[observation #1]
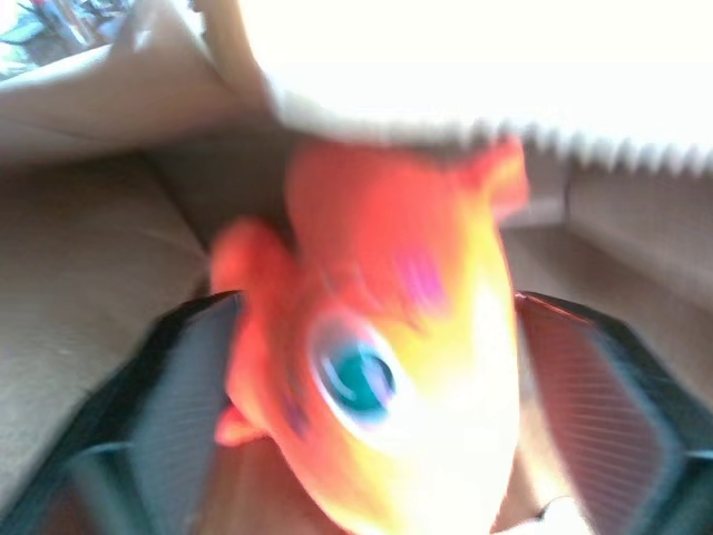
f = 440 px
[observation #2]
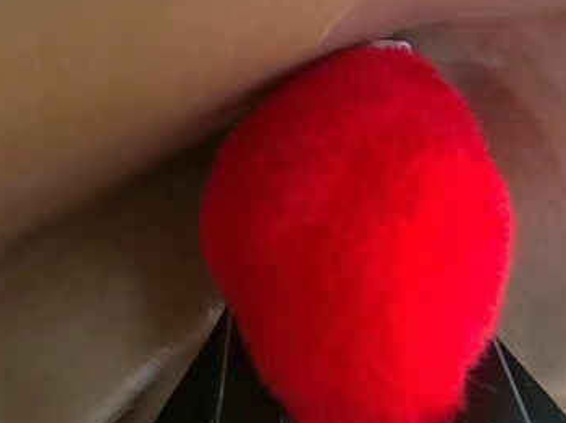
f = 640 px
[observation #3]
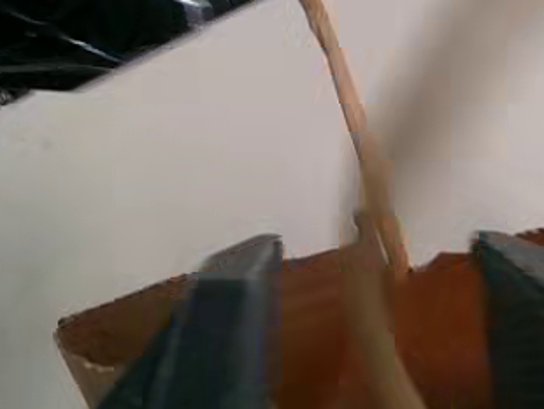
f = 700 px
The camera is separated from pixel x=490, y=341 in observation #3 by 9 centimeters.
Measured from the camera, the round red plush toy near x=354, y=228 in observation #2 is 6 centimeters away.
